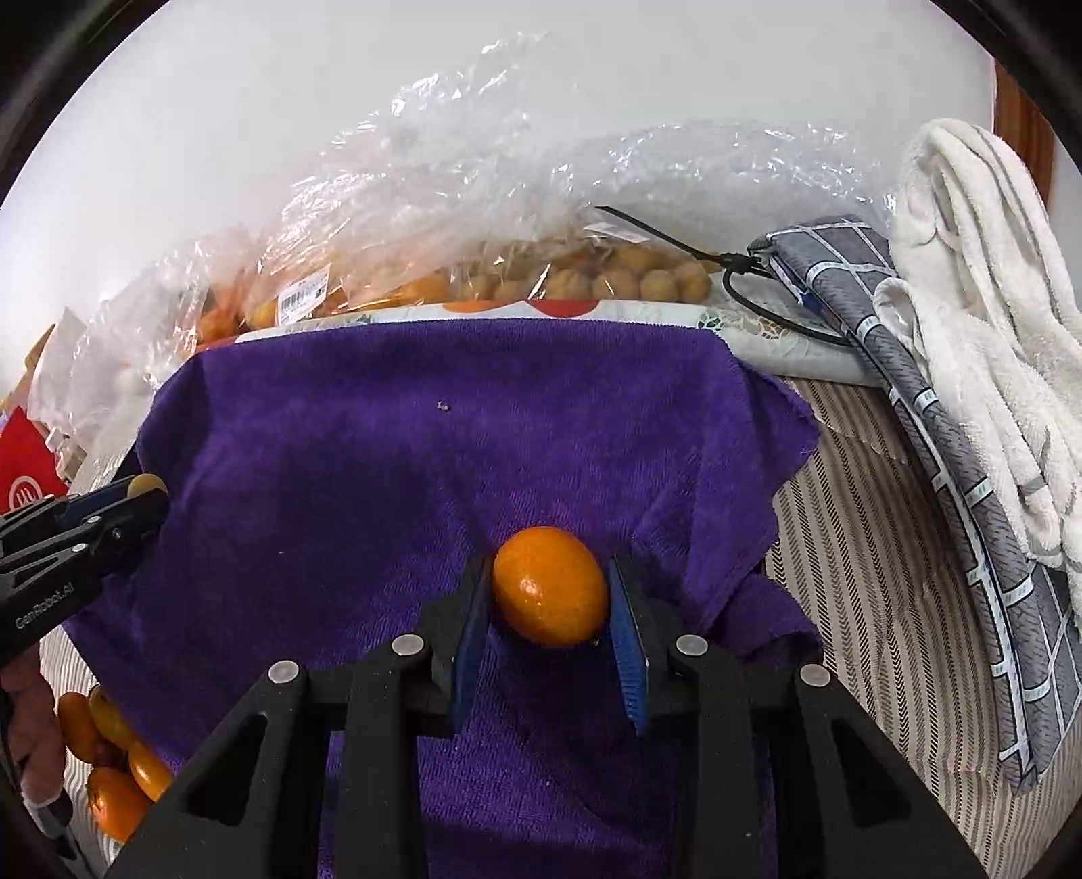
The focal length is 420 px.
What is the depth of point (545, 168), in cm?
19.7
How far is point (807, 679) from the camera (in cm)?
6.1
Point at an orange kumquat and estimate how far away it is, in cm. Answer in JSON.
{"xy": [550, 585], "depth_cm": 10.2}
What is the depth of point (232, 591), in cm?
13.5
